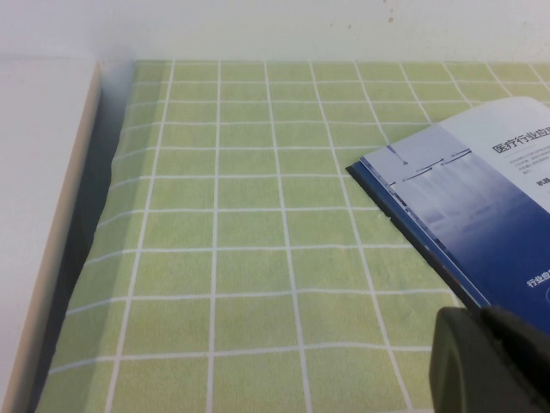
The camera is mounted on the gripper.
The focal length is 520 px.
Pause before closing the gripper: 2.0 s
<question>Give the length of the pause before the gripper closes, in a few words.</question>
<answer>2.0 s</answer>
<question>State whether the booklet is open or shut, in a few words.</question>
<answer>shut</answer>
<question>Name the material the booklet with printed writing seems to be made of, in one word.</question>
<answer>paper</answer>
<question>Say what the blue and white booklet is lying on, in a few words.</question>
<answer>a green checked surface</answer>
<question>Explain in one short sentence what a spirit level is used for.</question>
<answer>A spirit level is used to check whether a surface is perfectly horizontal or vertical.</answer>
<question>Which is the far one, the surface at (194, 60) or the surface at (399, 292)?</question>
<answer>The surface at (194, 60).</answer>
<question>What is the distance between the camera and the surface at (70, 18) (cm)?</question>
<answer>55.7 cm.</answer>
